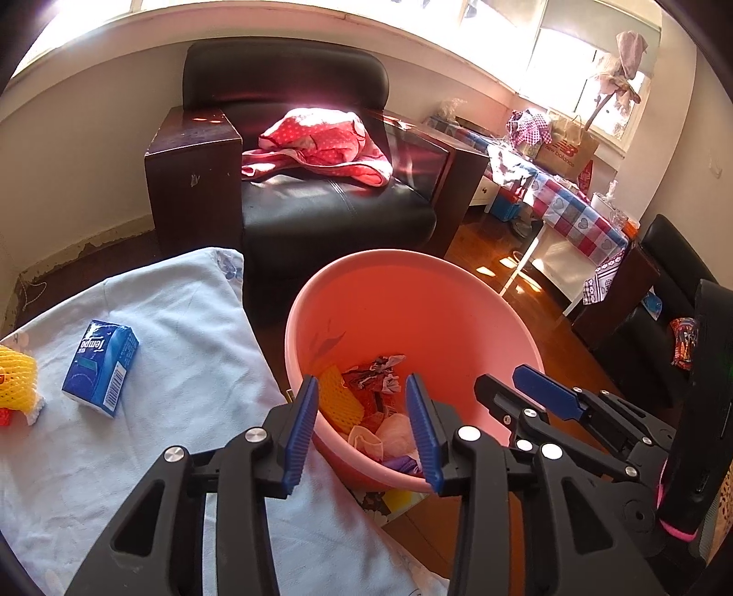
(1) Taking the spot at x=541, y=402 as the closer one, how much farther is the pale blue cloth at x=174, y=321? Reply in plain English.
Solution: Roughly 60 mm.
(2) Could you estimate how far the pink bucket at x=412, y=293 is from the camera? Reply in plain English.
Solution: Looks like 304 mm.
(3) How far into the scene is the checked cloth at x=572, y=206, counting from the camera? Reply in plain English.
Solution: Its depth is about 949 mm.
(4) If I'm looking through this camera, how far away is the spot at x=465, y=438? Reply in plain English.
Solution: Close to 74 mm.
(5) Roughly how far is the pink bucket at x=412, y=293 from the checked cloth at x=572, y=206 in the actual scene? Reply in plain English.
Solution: roughly 1184 mm
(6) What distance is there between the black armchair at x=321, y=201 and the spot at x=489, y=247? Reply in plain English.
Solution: 1190 mm or so.
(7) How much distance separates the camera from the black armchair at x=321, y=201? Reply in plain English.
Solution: Around 638 mm.
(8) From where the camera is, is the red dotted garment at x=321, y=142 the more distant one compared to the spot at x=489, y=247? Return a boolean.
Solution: false
